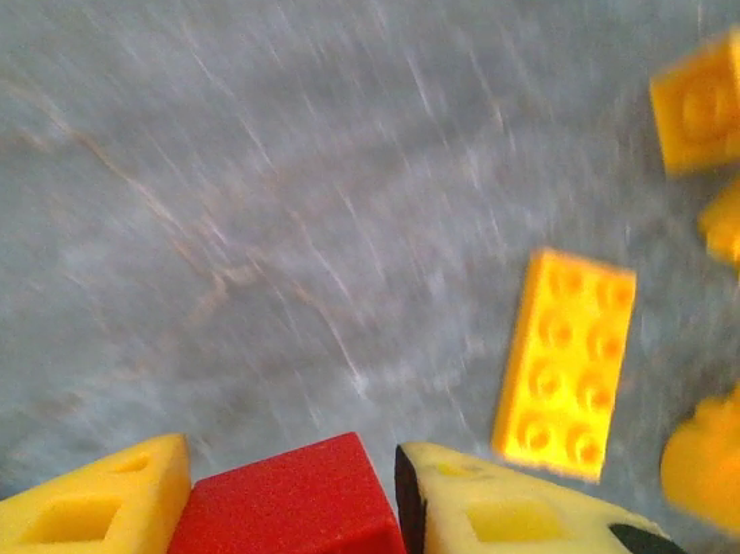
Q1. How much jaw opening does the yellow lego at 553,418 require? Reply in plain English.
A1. From the image, the width of the yellow lego at 553,418 is estimated at 3.3 cm.

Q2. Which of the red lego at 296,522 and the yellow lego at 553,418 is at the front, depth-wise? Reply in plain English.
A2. Of the red lego at 296,522 and the yellow lego at 553,418, nearest the camera position is the red lego.

